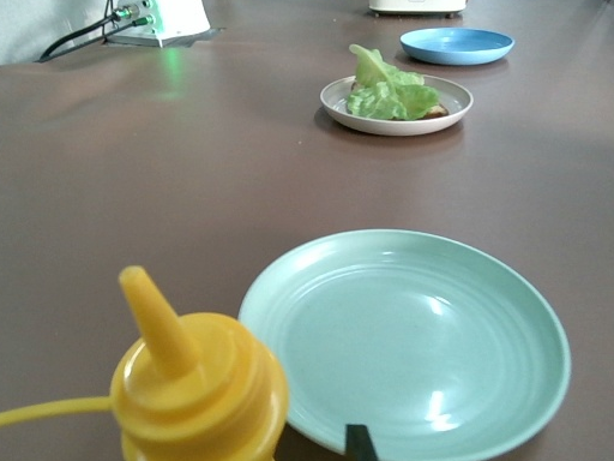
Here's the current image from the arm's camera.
Query: What left/right and up/down correction puts the mint-green plate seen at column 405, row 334 dead ahead of the jaws? Answer in a sentence.
Result: The offset is 88 mm right and 4 mm up.
Query: I'm trying to aim at the yellow plastic squeeze bottle — tell me the sideways and up/down shift. Tell me briefly.
Result: Approximately 11 mm left and 39 mm up.
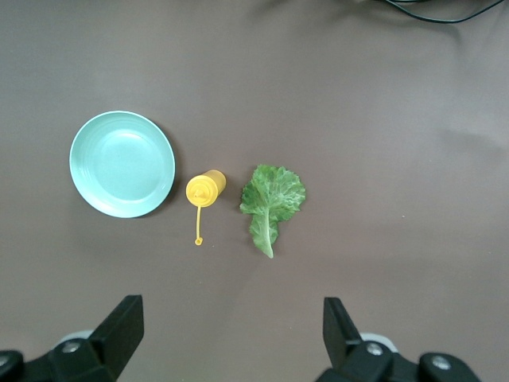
Query: What left/right and up/down correction puts the yellow squeeze bottle dead ahead of the jaws? Answer in a sentence.
Result: The offset is 63 mm left and 31 mm up.
Query: I'm trying to aim at the green lettuce leaf — tell me the sideways and up/down shift. Tell me briefly.
Result: Approximately 49 mm right and 10 mm up.
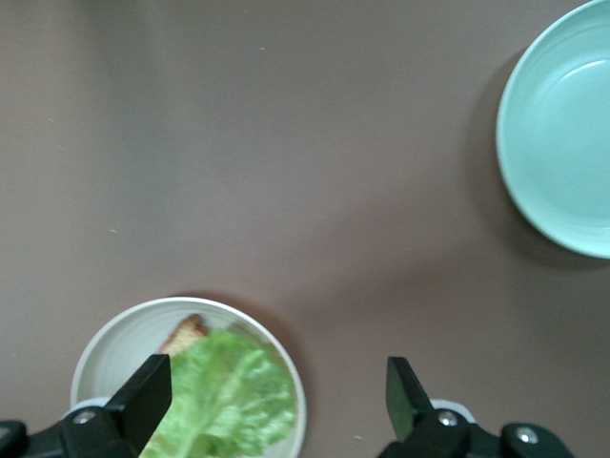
Query: What left/right and up/down correction puts the mint-green plate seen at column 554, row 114 dead ahead of the jaws? Answer in a sentence.
Result: The offset is 214 mm right and 138 mm up.
Query: I'm trying to aim at the lettuce leaf — tell me the sideways and up/down shift. Tell me briefly.
Result: Approximately 50 mm left and 101 mm down.
